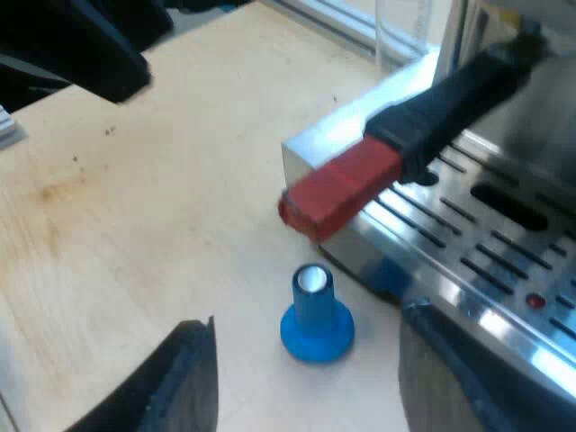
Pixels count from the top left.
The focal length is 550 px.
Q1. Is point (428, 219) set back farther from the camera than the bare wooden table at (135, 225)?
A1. no

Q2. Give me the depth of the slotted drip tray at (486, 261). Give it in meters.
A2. 0.34 m

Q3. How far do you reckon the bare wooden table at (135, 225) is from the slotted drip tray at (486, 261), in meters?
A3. 0.28 m

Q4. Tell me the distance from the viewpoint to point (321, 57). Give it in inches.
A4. 24 in

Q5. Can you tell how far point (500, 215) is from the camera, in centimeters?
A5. 36 cm

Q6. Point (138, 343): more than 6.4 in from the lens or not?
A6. yes

